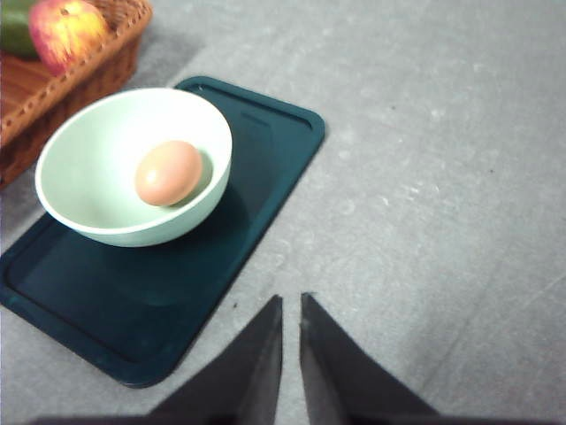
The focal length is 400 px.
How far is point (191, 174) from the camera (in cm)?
28.6
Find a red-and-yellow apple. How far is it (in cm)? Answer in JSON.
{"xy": [65, 27], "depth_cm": 34.9}
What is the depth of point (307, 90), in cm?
40.5
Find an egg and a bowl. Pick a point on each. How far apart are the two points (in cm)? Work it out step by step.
Egg: pixel (170, 170), depth ≈ 28.2 cm
Bowl: pixel (89, 159), depth ≈ 30.5 cm
Gap in the image plane ≈ 6.9 cm
Depth gap = 30.5 - 28.2 = 2.3 cm
Distance = √(gap in the image plane² + depth gap²) = √(6.9² + 2.3²) = 7.3 cm
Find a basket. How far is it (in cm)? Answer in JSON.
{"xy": [40, 99], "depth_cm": 31.2}
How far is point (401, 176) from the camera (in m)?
0.340
